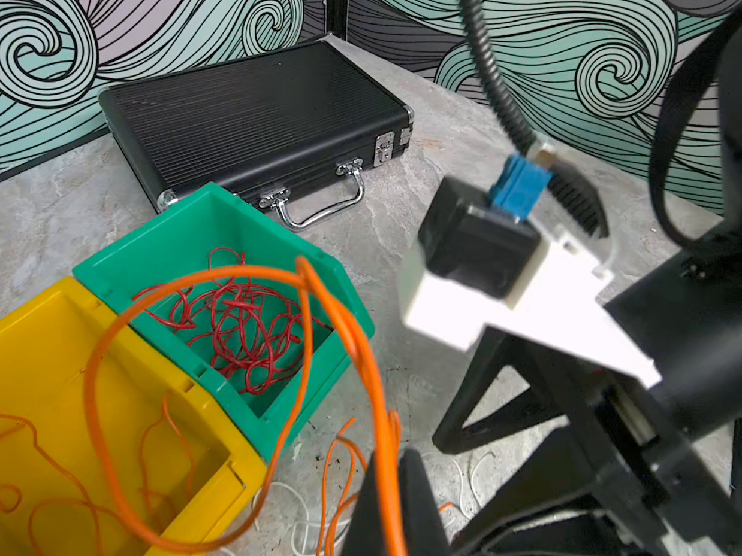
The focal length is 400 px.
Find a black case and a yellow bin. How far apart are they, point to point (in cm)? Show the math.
Black case: pixel (256, 124), depth: about 43.4 cm
Yellow bin: pixel (16, 371), depth: about 26.4 cm
Difference in the image plane: about 21.9 cm
Depth difference = 43.4 - 26.4 = 17.0 cm
Straight-line distance = sqrt(difference in the image plane^2 + depth difference^2) = sqrt(21.9^2 + 17.0^2) = 27.7 cm
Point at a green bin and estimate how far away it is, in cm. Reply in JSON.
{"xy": [164, 251], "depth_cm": 32.8}
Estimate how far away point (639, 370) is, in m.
0.144
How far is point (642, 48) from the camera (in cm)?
55.2
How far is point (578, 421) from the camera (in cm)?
14.6
